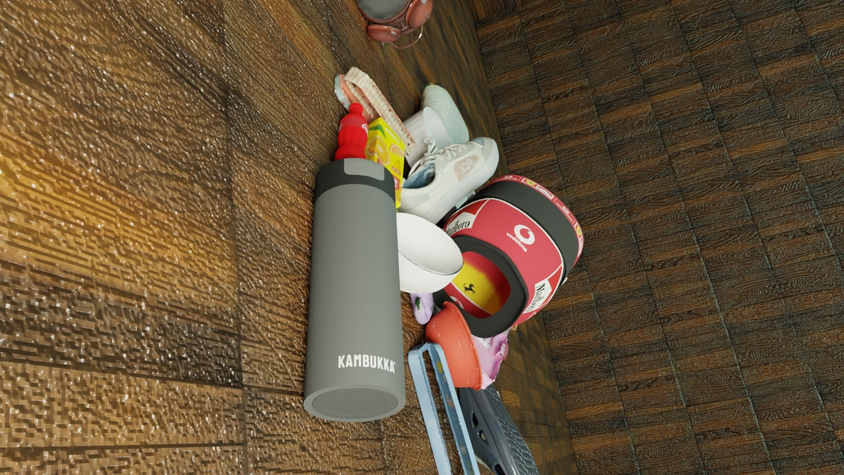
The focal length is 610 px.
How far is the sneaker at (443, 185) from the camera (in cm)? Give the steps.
Edges: (402, 212), (491, 138)
Physical size across the line of sight ≈ 17.7 cm
Size in the image = √((491 − 402)² + (212 − 138)²) = 116 px
Distance = focal length × physical size / size in the image = 610 × 17.7 / 116 = 93.1 cm
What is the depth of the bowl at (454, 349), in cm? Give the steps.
Edges: (435, 314), (481, 388)
Physical size across the line of sight ≈ 12.2 cm
Size in the image = √((481 − 435)² + (388 − 314)²) = 87 px
Distance = focal length × physical size / size in the image = 610 × 12.2 / 87 = 85.5 cm
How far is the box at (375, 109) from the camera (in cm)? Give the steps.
Edges: (343, 74), (407, 154)
Physical size across the line of sight ≈ 14.3 cm
Size in the image = √((407 − 343)² + (154 − 74)²) = 102 px
Distance = focal length × physical size / size in the image = 610 × 14.3 / 102 = 85.5 cm
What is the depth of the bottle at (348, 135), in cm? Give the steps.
Edges: (356, 102), (349, 158)
Physical size across the line of sight ≈ 6.8 cm
Size in the image = √((356 − 349)² + (158 − 102)²) = 56 px
Distance = focal length × physical size / size in the image = 610 × 6.8 / 56 = 74.1 cm
